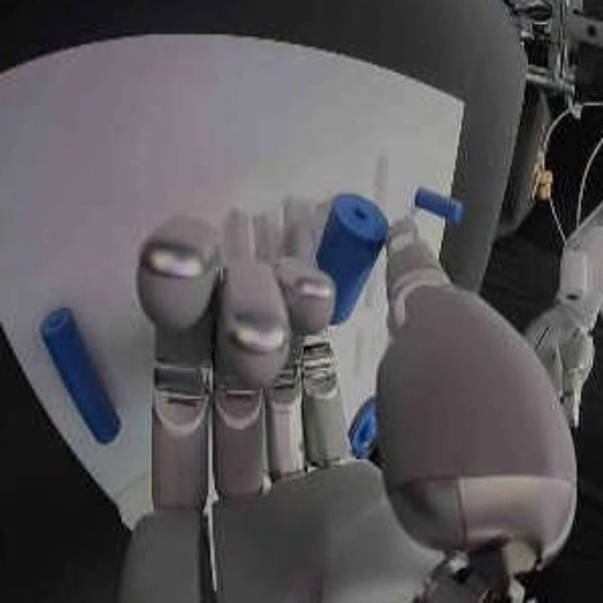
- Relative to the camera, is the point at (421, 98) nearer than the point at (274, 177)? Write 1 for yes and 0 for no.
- 0
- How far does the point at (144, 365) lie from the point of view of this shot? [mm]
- Approximately 124 mm.
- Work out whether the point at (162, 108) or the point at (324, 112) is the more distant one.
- The point at (324, 112).
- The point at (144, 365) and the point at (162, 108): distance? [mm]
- Approximately 93 mm.
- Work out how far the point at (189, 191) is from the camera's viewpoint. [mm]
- Approximately 112 mm.
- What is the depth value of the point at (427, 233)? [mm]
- Approximately 265 mm.
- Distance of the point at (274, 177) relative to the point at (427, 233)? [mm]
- Approximately 197 mm.
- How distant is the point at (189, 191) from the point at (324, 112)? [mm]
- Approximately 82 mm.
